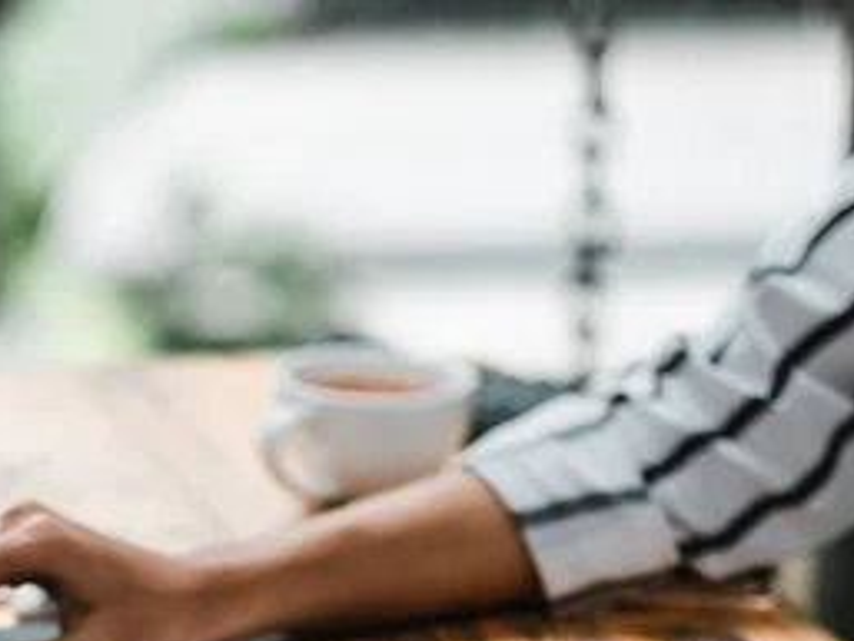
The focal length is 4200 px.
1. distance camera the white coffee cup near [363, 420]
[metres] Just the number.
1.861
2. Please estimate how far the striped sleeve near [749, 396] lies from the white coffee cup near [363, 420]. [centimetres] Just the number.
17.2
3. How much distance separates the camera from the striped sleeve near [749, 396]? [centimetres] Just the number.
180.9
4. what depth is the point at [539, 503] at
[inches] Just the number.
70.3
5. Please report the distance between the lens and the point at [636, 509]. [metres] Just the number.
1.787
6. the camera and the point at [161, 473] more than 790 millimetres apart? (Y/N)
Y
